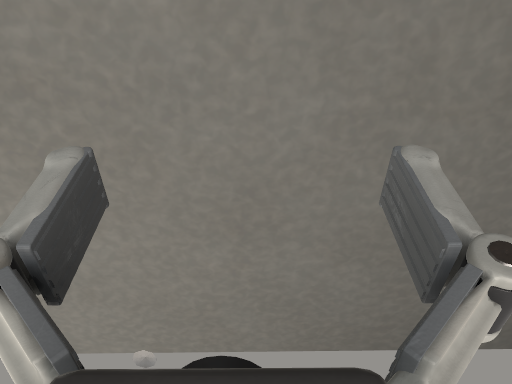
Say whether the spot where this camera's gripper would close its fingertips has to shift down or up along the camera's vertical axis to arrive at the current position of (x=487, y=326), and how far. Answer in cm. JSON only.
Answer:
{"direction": "down", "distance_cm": 3.5}

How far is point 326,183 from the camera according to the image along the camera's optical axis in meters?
1.437

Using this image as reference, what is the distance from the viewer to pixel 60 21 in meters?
1.077

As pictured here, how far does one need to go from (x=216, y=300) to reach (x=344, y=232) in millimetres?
702

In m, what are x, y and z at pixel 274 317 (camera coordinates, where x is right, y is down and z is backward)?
(0.091, 0.620, -1.967)

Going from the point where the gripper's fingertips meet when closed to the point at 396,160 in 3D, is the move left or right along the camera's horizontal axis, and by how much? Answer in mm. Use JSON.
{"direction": "right", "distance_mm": 48}

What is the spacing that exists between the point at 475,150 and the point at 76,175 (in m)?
1.477

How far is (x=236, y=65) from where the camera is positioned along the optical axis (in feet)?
3.800

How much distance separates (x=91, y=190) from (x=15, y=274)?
4.3 cm

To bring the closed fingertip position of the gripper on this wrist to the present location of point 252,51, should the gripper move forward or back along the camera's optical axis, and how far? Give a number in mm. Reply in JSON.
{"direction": "forward", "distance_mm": 996}

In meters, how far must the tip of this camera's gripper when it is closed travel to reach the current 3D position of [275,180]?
1.293

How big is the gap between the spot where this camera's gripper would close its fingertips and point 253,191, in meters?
1.322

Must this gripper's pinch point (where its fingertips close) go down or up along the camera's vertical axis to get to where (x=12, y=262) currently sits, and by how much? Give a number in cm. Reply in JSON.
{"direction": "down", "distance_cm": 2.3}

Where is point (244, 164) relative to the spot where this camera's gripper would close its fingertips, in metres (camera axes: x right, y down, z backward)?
(-0.036, -0.089, -1.245)

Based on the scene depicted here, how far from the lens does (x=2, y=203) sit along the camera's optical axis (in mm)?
1484

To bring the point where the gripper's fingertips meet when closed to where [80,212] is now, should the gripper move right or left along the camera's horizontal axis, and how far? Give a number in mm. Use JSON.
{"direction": "left", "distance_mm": 48}

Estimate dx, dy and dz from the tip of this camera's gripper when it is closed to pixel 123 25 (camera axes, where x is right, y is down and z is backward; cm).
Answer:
(-35.7, -44.8, -94.9)

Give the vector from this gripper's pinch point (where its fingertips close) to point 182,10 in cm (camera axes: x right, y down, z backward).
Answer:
(-19.2, -47.8, -92.6)

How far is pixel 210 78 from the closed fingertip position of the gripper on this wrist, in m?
1.105

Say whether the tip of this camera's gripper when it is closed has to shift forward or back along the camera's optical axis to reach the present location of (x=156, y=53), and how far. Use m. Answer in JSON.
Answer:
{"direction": "forward", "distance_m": 0.998}
